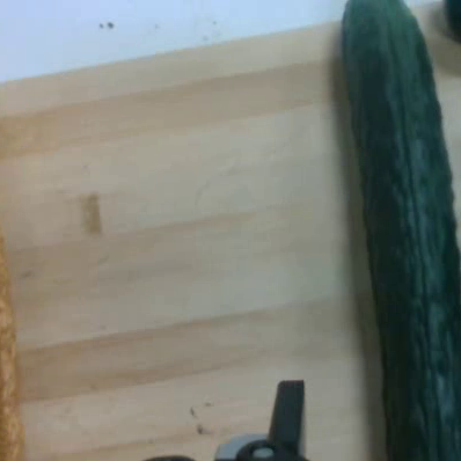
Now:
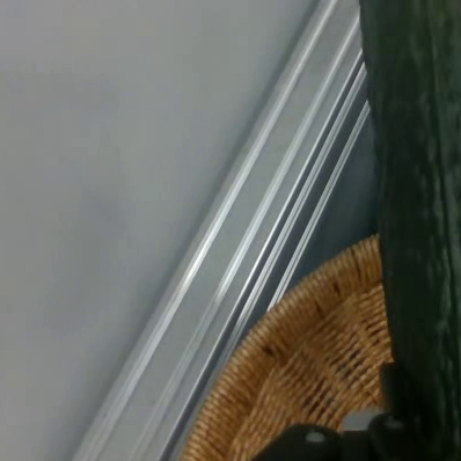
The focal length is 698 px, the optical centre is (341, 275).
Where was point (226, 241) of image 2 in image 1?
out of view
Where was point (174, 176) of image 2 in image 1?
out of view
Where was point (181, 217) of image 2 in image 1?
out of view
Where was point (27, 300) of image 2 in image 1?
out of view
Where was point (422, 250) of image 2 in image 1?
moved
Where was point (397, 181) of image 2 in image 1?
moved
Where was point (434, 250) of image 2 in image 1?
moved
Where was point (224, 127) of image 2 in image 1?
out of view
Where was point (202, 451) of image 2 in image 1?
out of view
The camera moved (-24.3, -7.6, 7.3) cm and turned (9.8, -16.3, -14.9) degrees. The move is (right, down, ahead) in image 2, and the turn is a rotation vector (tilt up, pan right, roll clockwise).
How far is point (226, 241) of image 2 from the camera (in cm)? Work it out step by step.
Same point in image 1: out of view, so can't triangulate
Estimated depth: about 43.6 cm
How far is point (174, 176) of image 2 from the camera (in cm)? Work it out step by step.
Same point in image 1: out of view, so can't triangulate
Estimated depth: about 42.8 cm
